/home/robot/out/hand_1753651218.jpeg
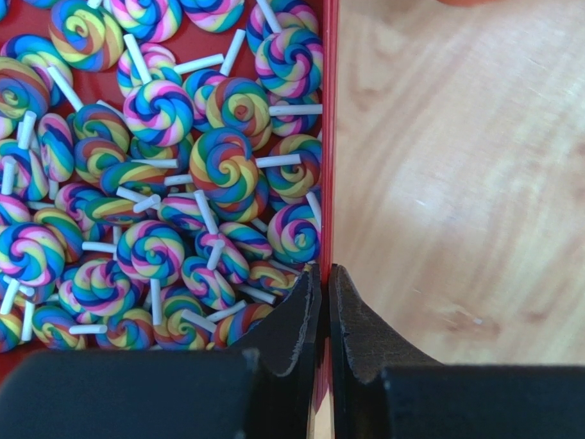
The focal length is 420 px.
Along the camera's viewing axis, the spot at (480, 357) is 19 cm out.
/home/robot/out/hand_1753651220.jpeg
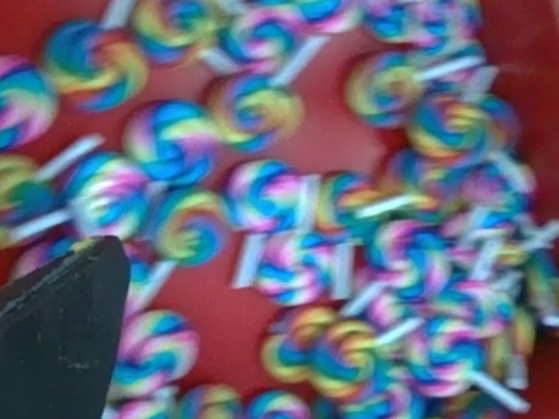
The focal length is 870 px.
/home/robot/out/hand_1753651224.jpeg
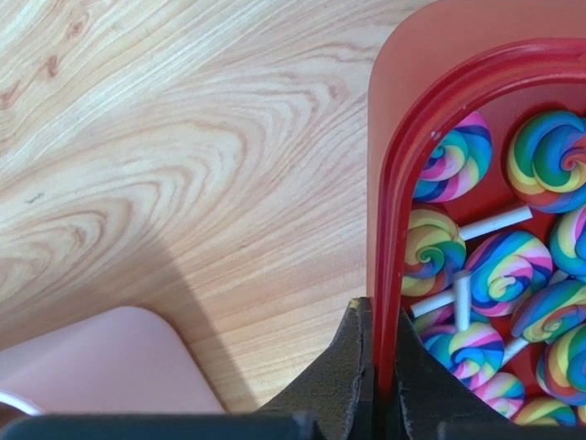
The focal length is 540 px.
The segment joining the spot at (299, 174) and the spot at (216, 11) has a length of 7 cm.
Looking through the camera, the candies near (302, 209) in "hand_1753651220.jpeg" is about 28 cm away.
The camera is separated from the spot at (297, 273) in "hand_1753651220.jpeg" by 28 cm.
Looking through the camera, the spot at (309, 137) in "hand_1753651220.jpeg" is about 28 cm away.
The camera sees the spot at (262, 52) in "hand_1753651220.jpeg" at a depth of 27 cm.
